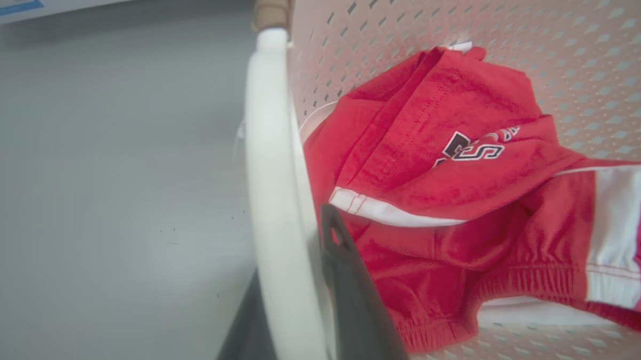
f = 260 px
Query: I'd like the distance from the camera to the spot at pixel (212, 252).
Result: 19.8 cm.
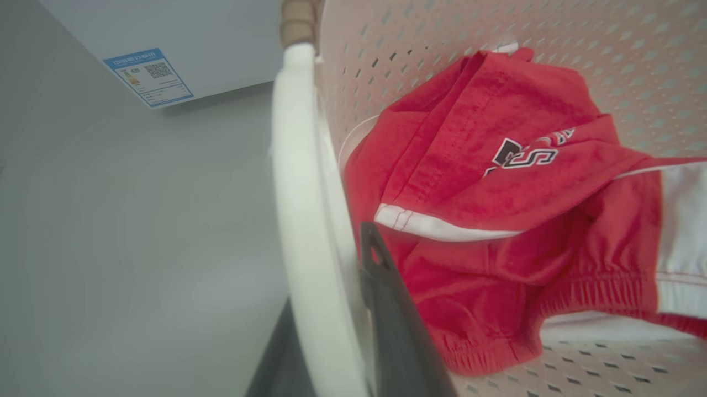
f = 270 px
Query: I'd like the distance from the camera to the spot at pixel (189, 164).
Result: 42.6 cm.
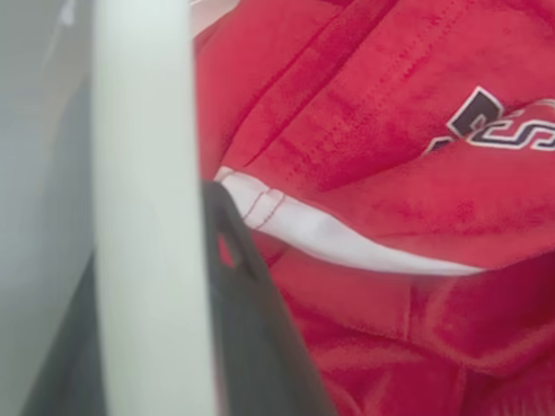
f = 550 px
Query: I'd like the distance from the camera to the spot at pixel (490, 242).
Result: 17.3 cm.
